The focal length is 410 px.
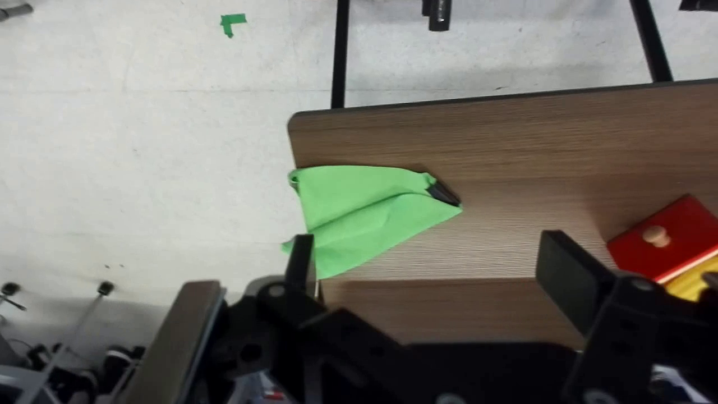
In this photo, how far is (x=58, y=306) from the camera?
96.15 inches

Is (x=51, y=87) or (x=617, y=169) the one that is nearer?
(x=617, y=169)

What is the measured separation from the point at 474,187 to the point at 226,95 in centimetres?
117.6

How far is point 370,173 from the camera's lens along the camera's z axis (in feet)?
1.901

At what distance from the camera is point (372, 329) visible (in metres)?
0.091

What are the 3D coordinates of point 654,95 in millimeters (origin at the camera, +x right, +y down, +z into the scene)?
(325, -120, 455)

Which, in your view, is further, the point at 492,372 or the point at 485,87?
the point at 485,87

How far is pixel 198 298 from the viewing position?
107mm

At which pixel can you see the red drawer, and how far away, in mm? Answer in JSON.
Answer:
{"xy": [686, 238], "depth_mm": 511}

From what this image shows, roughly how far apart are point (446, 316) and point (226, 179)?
1246 mm

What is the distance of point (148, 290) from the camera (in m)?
2.231

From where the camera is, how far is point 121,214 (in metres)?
1.906

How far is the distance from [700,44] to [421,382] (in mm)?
1521

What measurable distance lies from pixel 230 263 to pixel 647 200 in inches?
70.78

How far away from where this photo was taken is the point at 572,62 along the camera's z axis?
125.5 centimetres

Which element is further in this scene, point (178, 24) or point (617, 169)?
point (178, 24)

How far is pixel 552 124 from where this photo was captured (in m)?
0.494

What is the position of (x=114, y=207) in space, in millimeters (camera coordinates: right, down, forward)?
(-1126, 16, 1883)
